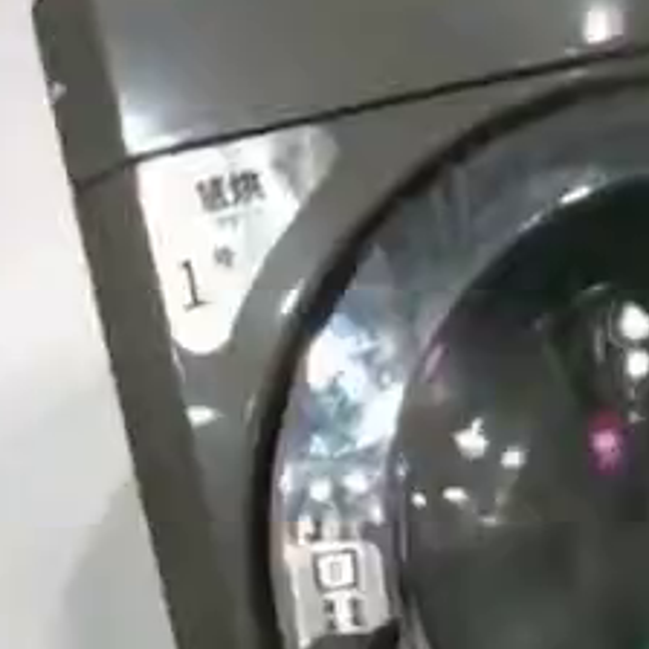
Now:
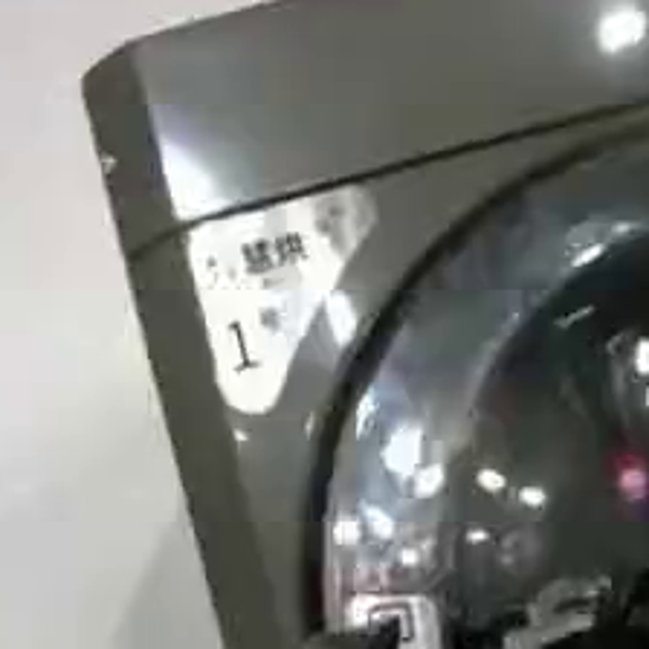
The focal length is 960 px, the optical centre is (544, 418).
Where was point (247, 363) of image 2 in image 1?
[197, 302]
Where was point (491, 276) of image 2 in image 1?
[452, 226]
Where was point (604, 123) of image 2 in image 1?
[573, 74]
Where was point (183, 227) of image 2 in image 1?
[135, 160]
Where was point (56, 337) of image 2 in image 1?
[4, 290]
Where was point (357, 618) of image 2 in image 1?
[298, 565]
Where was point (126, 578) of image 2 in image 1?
[70, 539]
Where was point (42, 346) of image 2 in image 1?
out of view
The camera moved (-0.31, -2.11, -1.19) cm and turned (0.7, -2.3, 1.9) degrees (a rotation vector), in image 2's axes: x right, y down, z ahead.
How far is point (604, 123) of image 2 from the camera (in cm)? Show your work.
Match in image 1: (573, 74)
Lens distortion: small
With the camera's turn undone = (573, 74) rotated by (-0.7, 2.3, -1.9) degrees = (600, 85)
Parallax in y = 85 - 123 = -38 px
Pixels from centre = 85 - 418 = -333 px
Depth = (focal length × move down - pixels from centre × move ahead) / parallax = (960 × (-2.11) - (-333) × (-1.19)) / (-38) = (-2025.6 - 396.27) / (-38) = -2421.87 / (-38) = 63.7 cm
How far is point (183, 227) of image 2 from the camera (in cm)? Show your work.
Match in image 1: (135, 160)
Lens distortion: small
With the camera's turn undone = (135, 160) rotated by (-0.7, 2.3, -1.9) degrees = (173, 189)
Parallax in y = 189 - 227 = -38 px
Pixels from centre = 189 - 418 = -229 px
Depth = (focal length × move down - pixels from centre × move ahead) / parallax = (960 × (-2.11) - (-229) × (-1.19)) / (-38) = (-2025.6 - 272.51) / (-38) = -2298.11 / (-38) = 60.5 cm
